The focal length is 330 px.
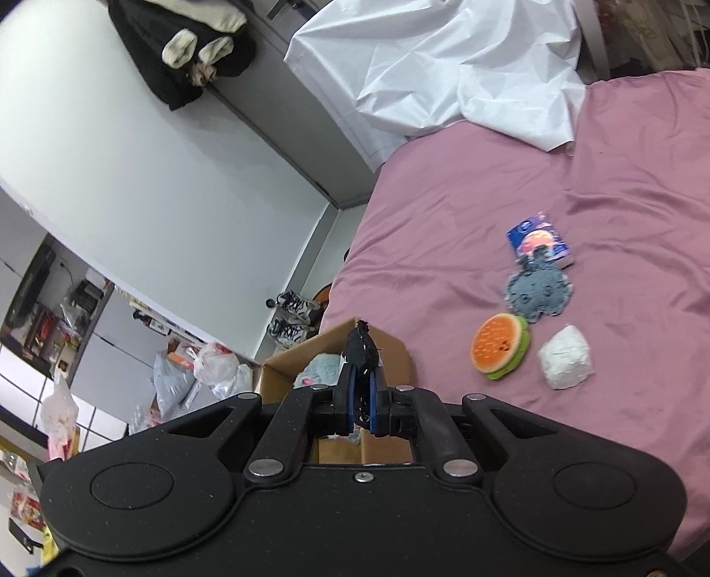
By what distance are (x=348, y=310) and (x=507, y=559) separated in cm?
44.1

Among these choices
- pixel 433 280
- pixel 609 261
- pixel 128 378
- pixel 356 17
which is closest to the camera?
pixel 609 261

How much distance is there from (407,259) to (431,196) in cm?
11.3

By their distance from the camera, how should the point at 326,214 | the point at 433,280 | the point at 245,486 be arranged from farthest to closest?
the point at 326,214 → the point at 433,280 → the point at 245,486

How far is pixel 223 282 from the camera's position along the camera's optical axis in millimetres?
1279

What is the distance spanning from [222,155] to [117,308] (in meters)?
1.39

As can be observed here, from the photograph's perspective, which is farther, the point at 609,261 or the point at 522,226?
the point at 522,226

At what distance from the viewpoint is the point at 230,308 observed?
129.4 centimetres

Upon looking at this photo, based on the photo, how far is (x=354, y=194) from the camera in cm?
159.9

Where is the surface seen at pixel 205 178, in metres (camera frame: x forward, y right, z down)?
(1.217, -0.666, -0.480)

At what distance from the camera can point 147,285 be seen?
1.05 metres

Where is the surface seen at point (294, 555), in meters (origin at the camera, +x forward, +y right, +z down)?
(0.036, -0.010, 0.038)

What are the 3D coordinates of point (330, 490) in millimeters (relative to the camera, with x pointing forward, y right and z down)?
(51, -6, 35)

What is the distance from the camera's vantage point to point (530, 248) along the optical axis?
11.80 inches

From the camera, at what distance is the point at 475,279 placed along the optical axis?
13.63 inches

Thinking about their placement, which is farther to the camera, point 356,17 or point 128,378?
point 128,378

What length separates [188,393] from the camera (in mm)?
1733

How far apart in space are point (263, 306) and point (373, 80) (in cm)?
106.4

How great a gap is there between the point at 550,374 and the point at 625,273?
0.12 metres

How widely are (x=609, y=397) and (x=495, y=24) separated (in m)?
0.66

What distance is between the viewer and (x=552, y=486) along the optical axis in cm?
4.6

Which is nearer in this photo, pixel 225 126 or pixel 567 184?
pixel 567 184

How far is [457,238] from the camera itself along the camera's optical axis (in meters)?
0.41
